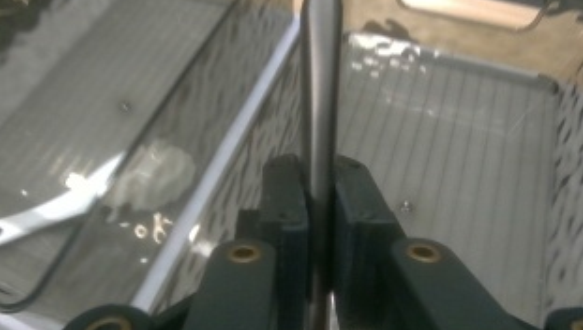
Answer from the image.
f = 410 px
When pixel x=574, y=184 and pixel x=372, y=139 are compared by camera distance, the farther is pixel x=372, y=139.
Looking through the camera, pixel x=36, y=302 is about 6 inches away.
Given pixel x=70, y=184 and pixel x=132, y=210, the farther one from the lens is pixel x=70, y=184.
In this image, the depth of pixel x=499, y=180 is roughly 10 inches.
As the crow flies, pixel x=70, y=184 to pixel x=132, y=210 is 4 inches.
